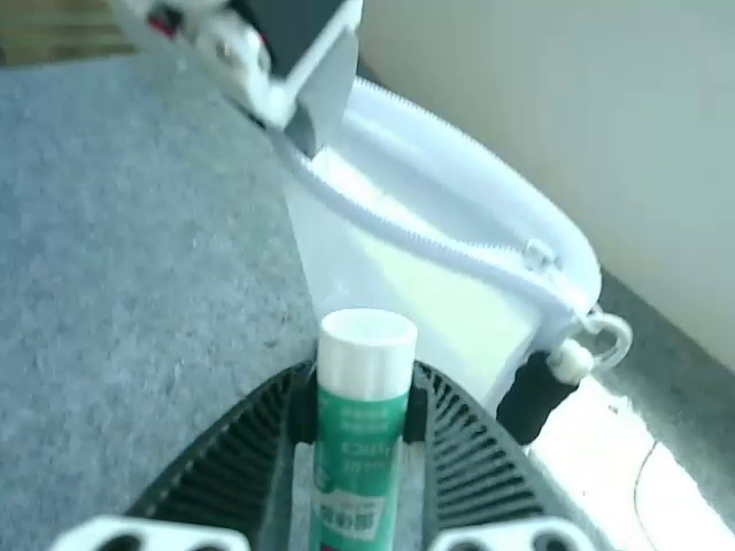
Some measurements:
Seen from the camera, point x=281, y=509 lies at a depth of 0.088 m.
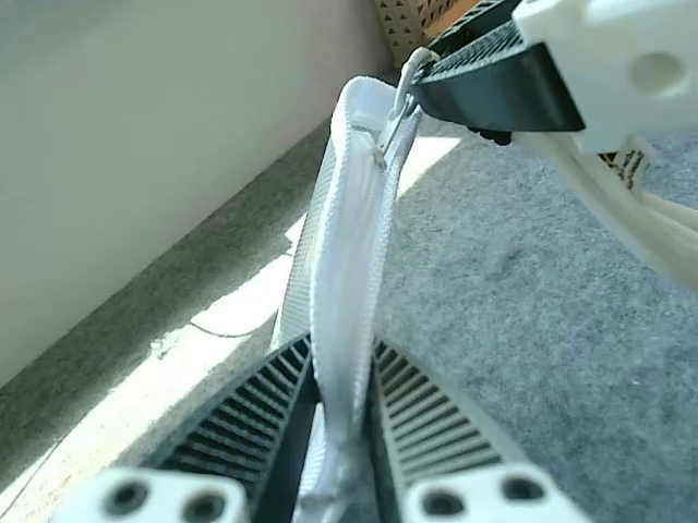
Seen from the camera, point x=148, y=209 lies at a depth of 0.481 m.
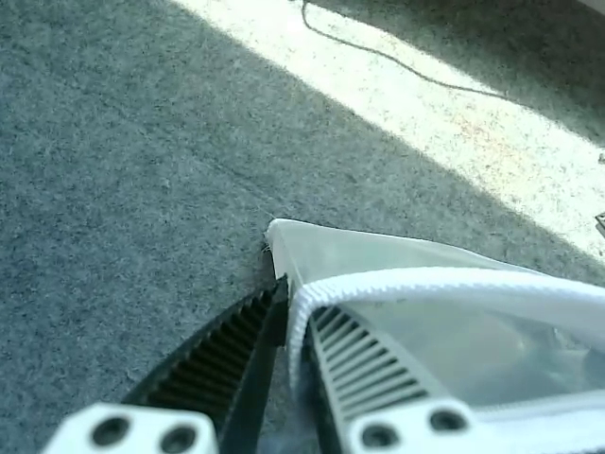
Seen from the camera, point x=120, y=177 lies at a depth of 0.310 m.
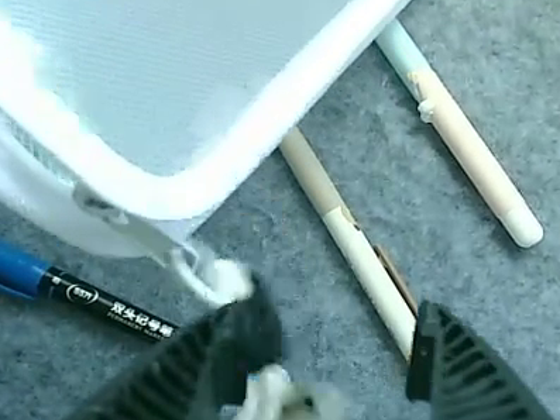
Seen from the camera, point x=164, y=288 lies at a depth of 0.242 m.
